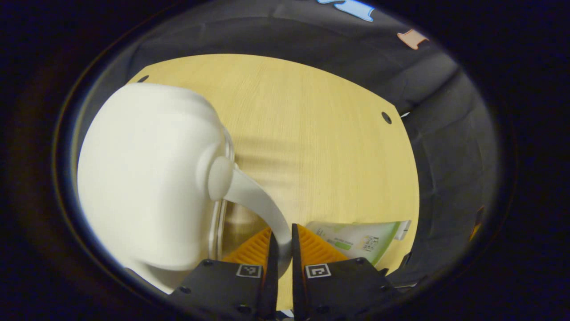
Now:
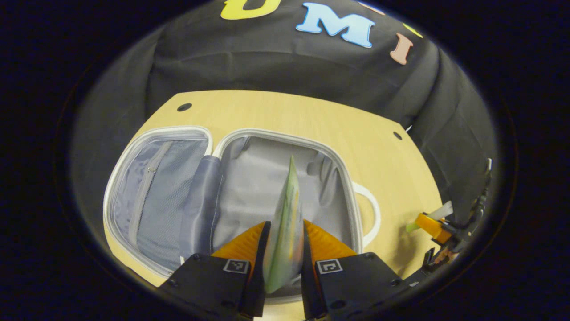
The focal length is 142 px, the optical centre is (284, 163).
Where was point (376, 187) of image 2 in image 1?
[319, 185]
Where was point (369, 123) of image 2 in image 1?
[351, 97]
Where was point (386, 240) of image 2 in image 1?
hidden
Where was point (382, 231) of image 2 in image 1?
hidden
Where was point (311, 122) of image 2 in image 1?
[260, 89]
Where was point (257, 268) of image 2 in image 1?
on the gripper
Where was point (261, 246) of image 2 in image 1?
on the gripper
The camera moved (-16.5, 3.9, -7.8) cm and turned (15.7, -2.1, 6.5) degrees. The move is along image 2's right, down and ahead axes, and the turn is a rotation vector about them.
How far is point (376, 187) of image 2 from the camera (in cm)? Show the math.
Match in image 1: (319, 185)
Lens distortion: too large to triangulate
Depth by eye: about 33.3 cm
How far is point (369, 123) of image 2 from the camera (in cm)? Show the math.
Match in image 1: (351, 97)
Lens distortion: too large to triangulate
Depth by eye: about 55.8 cm
